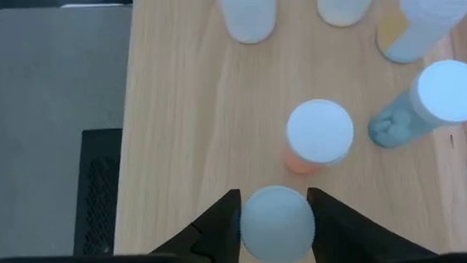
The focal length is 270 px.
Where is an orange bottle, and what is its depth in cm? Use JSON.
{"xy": [317, 134], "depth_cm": 10.6}
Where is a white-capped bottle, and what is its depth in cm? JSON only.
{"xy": [276, 223], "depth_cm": 9.0}
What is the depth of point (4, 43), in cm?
130.6
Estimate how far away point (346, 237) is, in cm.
7.0
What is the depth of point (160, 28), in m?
0.19
